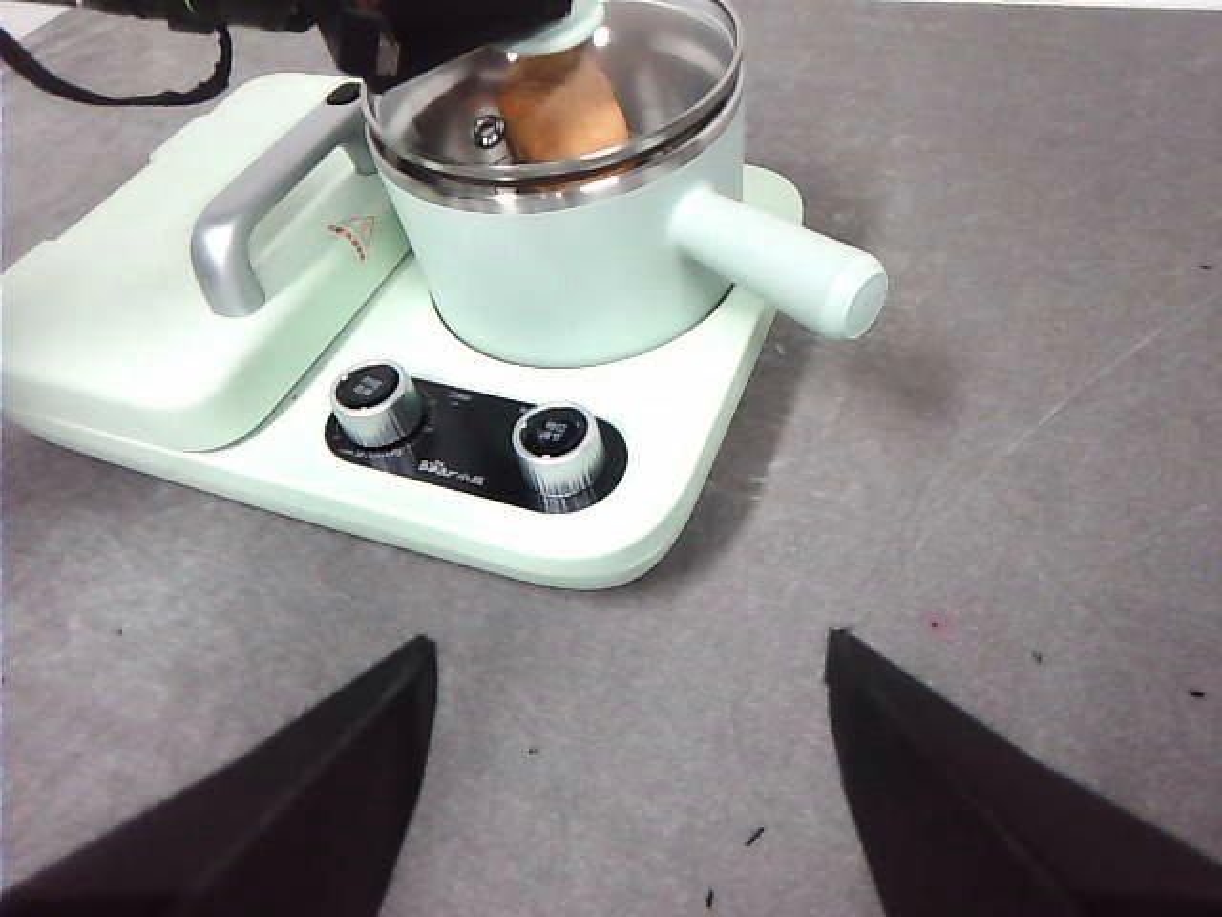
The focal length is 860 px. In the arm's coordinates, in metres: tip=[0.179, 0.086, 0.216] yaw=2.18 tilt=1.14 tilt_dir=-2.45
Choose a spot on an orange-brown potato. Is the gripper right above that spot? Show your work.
Orange-brown potato: at (562, 113)
Where the gripper would land: below the image
Error right in the image ≈ -0.036 m
Error up in the image ≈ 0.279 m
Image right, in the arm's axes = (cos(yaw), sin(yaw)) = (cos(2.18), sin(2.18)) = (-0.572, 0.820)
Image up, in the arm's axes = (-sin(yaw), cos(yaw)) = (-0.820, -0.572)
Move = error right · image right + error up · image up = -0.036 · (-0.572, 0.820) + 0.279 · (-0.820, -0.572) = (-0.208, -0.189) m
Goal = tip + move = (0.179, 0.086) + (-0.208, -0.189) = (-0.029, -0.103) m
Distance to move = √((-0.208)² + (-0.189)²) = 0.281 m
Lined up (within 0.02 m)? 0.281 ≥ 0.02, so no
